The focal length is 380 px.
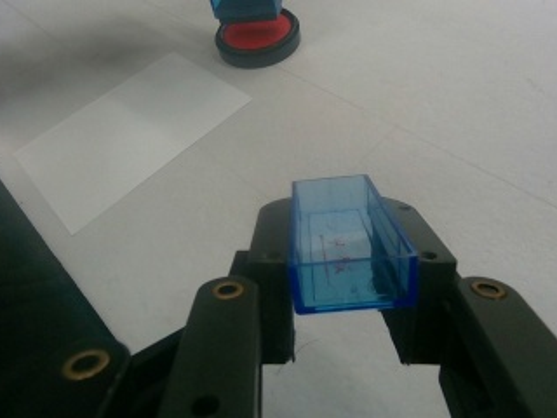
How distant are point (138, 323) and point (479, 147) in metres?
0.214

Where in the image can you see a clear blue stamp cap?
(350,253)

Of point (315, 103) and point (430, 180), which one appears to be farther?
point (315, 103)

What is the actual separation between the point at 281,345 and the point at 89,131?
10.39 inches

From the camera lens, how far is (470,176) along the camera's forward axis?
207 millimetres

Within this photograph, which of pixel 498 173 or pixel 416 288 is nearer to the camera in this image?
pixel 416 288

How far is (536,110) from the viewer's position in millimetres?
226

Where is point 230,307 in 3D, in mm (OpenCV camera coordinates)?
(-8, 17, 68)

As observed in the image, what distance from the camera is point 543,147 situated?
210 millimetres

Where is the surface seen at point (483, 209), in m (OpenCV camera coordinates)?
(0.109, 0.000, 0.195)

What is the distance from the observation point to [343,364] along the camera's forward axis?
0.166 metres

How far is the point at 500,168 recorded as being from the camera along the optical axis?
0.680ft

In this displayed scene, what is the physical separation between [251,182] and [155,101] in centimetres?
11.7

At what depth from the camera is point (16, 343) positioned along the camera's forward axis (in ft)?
0.643

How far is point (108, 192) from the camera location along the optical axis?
24.9 cm

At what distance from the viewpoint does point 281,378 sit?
168 mm

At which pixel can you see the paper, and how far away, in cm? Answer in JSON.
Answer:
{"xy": [133, 134], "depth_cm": 27.6}

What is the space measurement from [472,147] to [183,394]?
22.1 centimetres

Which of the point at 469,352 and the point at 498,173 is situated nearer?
the point at 469,352
